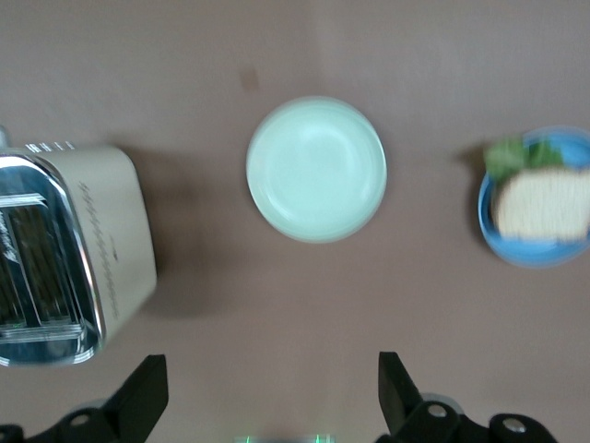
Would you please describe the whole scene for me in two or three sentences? The camera looks down on a plain brownish-grey surface with an empty mint-green plate in the middle. A cream toaster with a shiny top is on the left, and a blue dish with a slice of bread and something leafy green is on the right. Two black gripper fingers reach in at the bottom.
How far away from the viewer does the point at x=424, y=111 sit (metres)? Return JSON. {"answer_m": 0.514}
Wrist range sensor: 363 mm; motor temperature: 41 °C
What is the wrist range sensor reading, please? It reads 363 mm.
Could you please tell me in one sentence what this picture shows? It shows a toaster, an empty mint-green plate and a blue dish holding a slice of bread and something leafy green, all on a plain surface.
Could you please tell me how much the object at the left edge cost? Sorry, I can't tell its price.
